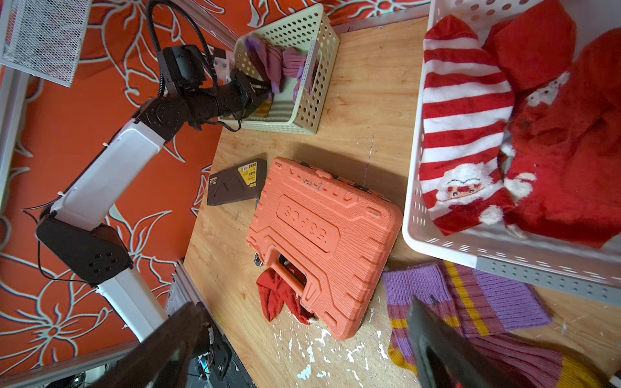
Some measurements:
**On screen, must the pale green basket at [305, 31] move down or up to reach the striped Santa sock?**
down

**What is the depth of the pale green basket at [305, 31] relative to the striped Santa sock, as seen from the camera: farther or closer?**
farther

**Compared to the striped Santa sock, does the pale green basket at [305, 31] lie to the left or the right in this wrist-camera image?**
left

